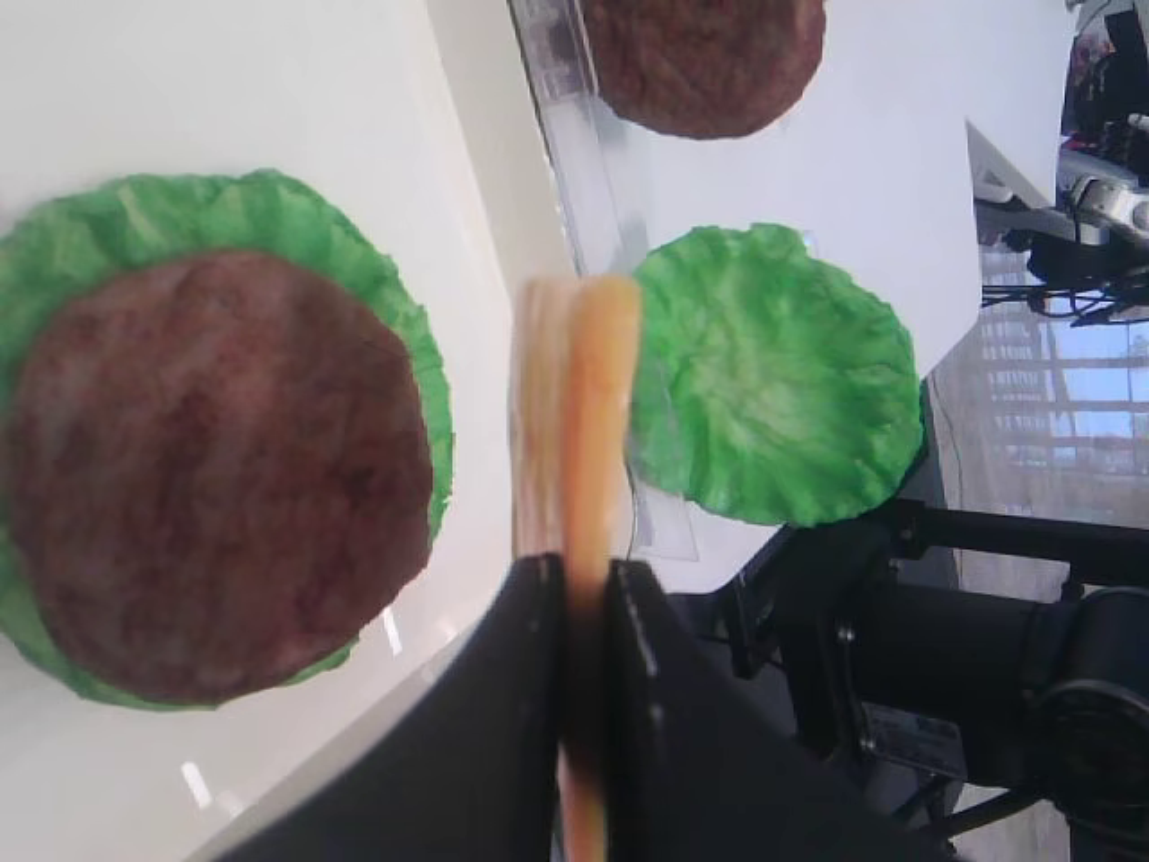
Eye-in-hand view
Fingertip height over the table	0.132 metres
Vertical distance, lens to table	0.210 metres
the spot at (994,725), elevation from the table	0.086 metres
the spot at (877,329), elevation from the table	0.094 metres
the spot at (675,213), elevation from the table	0.000 metres
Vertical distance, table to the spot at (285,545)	0.049 metres
